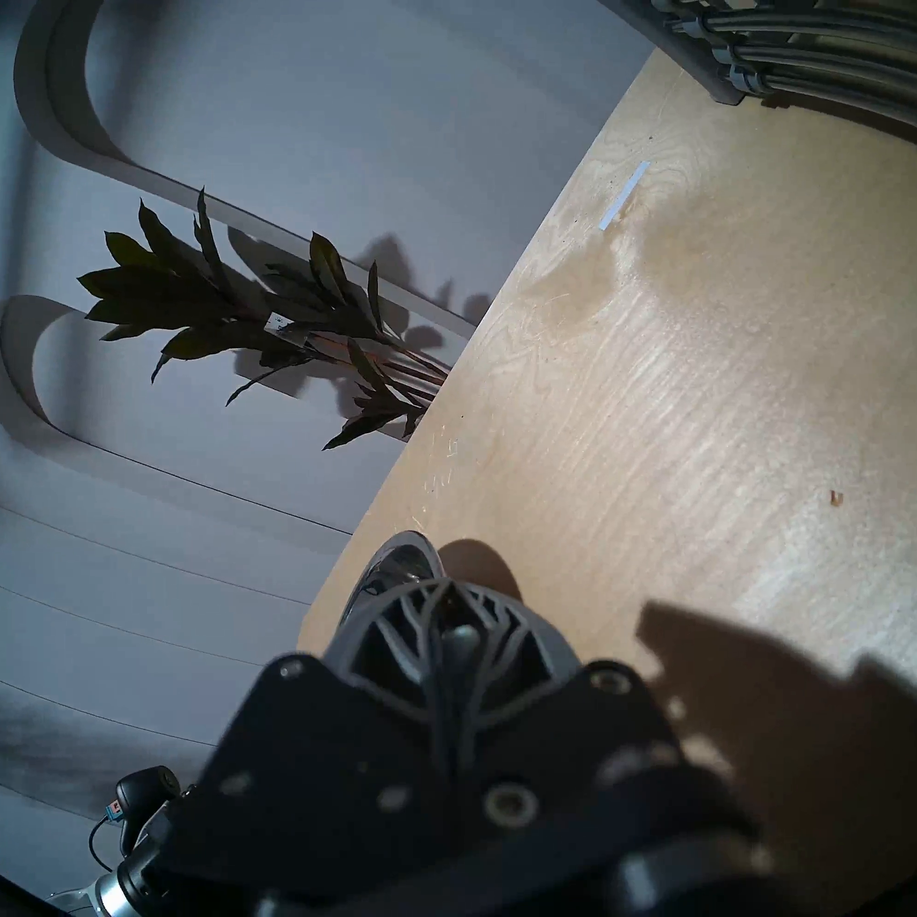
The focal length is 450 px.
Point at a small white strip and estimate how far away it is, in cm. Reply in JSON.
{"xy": [644, 163], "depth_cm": 22.7}
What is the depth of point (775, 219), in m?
0.136
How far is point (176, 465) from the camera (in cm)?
204.5
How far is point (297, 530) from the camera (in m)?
2.249
